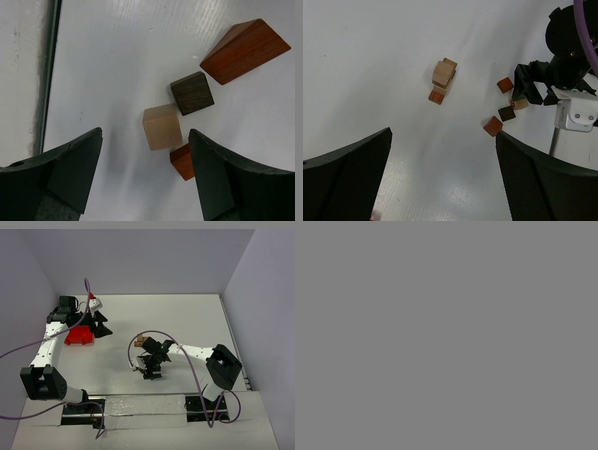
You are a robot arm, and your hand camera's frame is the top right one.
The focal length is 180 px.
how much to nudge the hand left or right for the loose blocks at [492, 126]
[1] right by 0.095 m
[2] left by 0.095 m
1

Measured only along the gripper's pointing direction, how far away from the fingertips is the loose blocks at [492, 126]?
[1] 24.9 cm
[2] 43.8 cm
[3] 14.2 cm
3

